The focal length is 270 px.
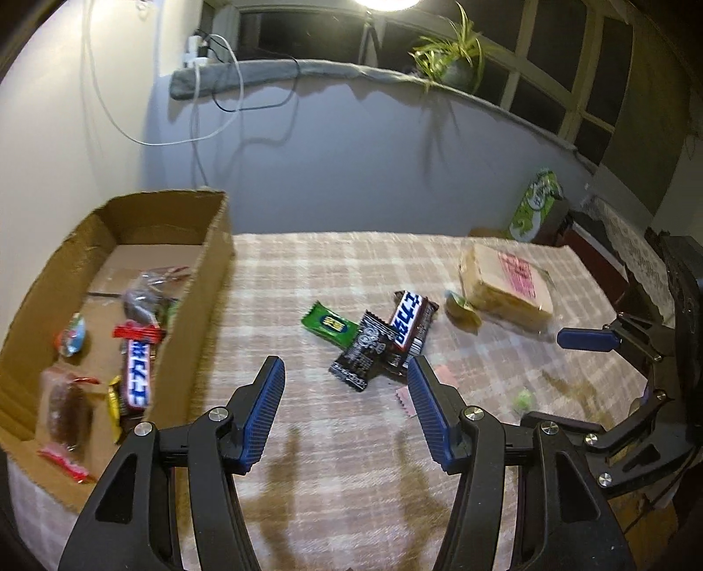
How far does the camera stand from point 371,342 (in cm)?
18.0

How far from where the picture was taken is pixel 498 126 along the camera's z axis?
597 mm

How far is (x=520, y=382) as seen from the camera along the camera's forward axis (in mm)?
196

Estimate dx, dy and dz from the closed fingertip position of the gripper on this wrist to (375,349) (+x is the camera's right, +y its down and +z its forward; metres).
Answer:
(0.020, 0.004, 0.048)

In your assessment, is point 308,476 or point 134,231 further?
point 134,231

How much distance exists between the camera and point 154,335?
147 millimetres

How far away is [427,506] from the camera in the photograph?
0.123 m

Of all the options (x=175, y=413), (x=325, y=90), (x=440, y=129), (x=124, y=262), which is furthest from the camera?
(x=440, y=129)

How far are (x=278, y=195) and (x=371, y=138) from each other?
282 millimetres

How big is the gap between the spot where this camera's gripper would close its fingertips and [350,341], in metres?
0.069

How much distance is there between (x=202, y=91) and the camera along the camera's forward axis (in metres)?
0.406

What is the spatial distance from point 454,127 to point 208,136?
24.74 inches

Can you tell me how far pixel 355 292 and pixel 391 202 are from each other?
22.91 inches

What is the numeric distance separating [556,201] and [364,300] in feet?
2.862

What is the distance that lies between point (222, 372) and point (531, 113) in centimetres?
212.3

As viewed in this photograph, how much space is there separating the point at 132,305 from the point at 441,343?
247 millimetres

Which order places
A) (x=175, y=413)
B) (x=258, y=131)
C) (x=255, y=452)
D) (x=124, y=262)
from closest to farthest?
(x=255, y=452)
(x=175, y=413)
(x=124, y=262)
(x=258, y=131)

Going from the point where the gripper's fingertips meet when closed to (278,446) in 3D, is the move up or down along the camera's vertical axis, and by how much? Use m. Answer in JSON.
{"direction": "down", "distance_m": 0.060}

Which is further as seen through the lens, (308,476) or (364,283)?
(364,283)

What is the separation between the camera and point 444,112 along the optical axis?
0.561m

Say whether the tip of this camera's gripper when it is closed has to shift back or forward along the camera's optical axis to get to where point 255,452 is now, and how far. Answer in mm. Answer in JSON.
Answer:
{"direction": "back", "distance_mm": 61}

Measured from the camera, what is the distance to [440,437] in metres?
0.071

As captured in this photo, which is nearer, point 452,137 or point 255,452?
point 255,452

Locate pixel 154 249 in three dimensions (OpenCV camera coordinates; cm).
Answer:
(-20.5, -4.5, 23.3)

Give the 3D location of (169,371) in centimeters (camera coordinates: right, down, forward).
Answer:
(-9.2, 4.1, 11.3)

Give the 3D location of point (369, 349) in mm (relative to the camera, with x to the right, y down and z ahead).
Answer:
(15, 39, 179)

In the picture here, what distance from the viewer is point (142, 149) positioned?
0.393 meters
